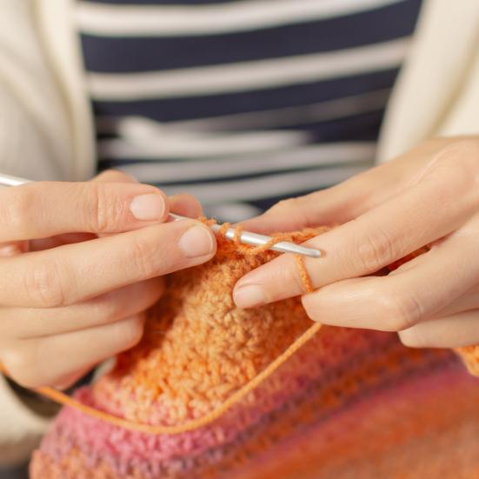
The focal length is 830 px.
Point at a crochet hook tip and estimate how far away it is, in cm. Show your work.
Pixel: (260, 241)
Opposite edges: (169, 215), (321, 255)
Apparent span = sqrt((321 - 169)**2 + (255 - 215)**2) = 157 px
Physical span ~ 5.0 cm
Depth = focal length * physical span / apparent span = 830 * 5.0 / 157 = 26.4 cm
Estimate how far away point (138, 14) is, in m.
0.390
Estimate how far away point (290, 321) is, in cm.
29.6
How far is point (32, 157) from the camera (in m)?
0.385
